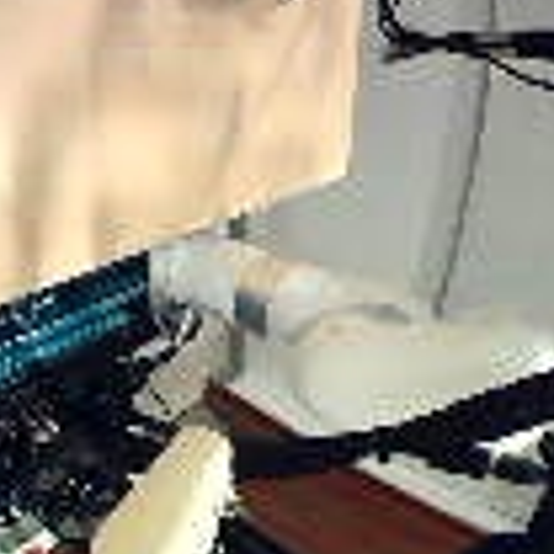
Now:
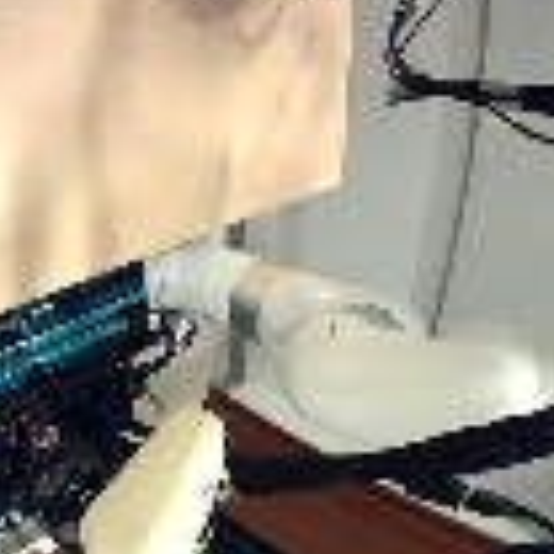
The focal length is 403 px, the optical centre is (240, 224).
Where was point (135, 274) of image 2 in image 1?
[136, 269]
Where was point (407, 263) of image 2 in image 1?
[410, 261]
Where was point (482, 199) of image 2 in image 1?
[484, 193]
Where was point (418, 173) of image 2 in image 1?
[420, 166]
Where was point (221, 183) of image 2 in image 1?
[224, 175]
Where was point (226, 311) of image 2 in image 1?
[231, 306]
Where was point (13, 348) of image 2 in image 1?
[11, 343]
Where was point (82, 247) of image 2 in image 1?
[82, 240]
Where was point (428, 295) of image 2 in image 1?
[430, 293]
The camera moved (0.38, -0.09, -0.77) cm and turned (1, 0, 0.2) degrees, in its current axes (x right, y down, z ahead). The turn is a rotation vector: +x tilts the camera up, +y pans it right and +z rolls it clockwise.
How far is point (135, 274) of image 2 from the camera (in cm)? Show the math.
Match in image 1: (136, 269)
Lens distortion: small
With the camera's turn undone = (136, 269) rotated by (-1, 0, -0.2) degrees = (136, 276)
Disparity in y = 276 − 274 = 2 px, too small to triangulate
Depth by eye ≈ 50.0 cm
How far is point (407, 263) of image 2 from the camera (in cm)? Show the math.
Match in image 1: (410, 261)
Lens distortion: too large to triangulate
Depth by eye ≈ 119.8 cm
